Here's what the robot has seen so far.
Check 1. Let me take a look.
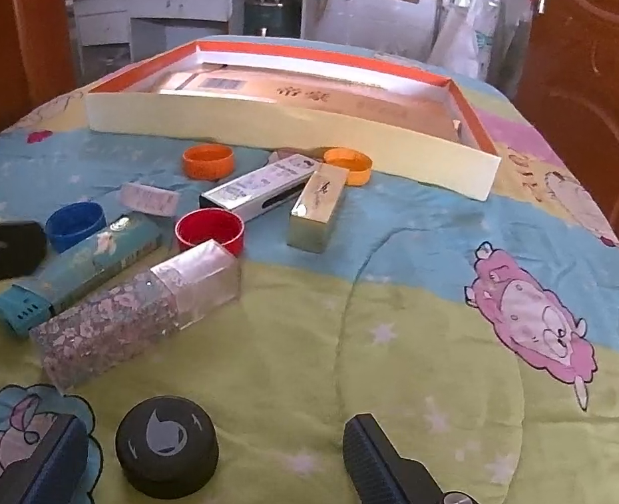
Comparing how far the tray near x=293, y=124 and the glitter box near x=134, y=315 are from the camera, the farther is the tray.
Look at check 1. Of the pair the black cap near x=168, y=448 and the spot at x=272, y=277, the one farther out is the spot at x=272, y=277.
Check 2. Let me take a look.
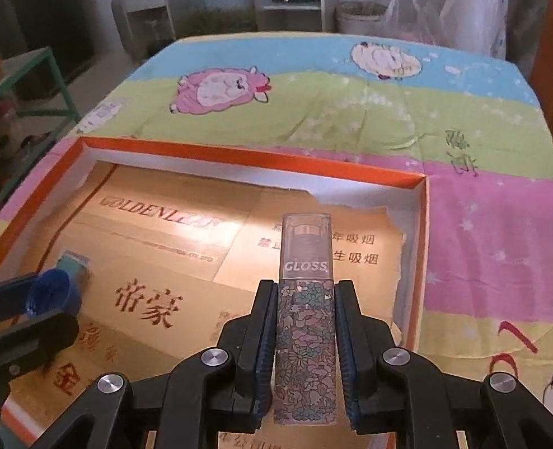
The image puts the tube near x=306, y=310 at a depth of 11.5 cm.
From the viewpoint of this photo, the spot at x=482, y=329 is 16.5 cm away.
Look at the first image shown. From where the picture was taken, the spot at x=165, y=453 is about 9.5 cm away.
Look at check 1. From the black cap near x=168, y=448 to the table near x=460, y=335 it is 12.3 cm.
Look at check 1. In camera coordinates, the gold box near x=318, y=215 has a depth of 18.7 cm.
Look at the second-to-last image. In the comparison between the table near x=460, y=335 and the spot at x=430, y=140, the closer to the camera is the table near x=460, y=335.
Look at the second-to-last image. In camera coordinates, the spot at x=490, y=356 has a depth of 15.7 cm.
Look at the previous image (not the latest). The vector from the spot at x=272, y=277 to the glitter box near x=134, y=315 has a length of 6.5 cm.
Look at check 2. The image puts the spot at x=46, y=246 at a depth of 23.5 cm.
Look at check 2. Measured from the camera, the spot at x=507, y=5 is 85.1 cm away.
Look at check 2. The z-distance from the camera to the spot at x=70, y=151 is 27.5 cm.
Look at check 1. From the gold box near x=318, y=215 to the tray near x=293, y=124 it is 9.7 cm.
